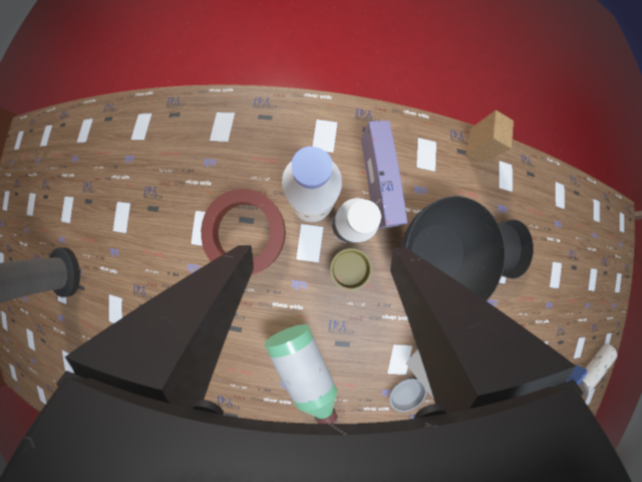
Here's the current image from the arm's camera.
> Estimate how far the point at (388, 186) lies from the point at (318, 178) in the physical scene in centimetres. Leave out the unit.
13.6
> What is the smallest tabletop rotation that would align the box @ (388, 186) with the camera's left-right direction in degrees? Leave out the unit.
83
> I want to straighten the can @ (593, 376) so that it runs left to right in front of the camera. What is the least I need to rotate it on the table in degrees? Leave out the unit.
28
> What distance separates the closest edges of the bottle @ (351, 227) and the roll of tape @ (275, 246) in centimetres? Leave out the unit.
6.0
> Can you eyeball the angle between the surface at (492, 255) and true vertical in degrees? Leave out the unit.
15
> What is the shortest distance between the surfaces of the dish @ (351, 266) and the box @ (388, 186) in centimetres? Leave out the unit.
3.6
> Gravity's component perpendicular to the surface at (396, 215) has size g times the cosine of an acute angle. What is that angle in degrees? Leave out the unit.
0
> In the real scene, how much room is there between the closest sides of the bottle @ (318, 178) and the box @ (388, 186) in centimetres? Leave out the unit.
5.1
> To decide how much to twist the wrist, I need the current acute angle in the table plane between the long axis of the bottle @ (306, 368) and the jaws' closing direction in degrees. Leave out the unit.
67
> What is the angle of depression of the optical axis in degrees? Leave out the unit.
88
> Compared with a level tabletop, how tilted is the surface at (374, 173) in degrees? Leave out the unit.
88
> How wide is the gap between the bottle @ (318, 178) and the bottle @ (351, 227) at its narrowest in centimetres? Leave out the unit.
0.7
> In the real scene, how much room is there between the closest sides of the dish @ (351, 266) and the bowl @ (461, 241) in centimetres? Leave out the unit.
3.7
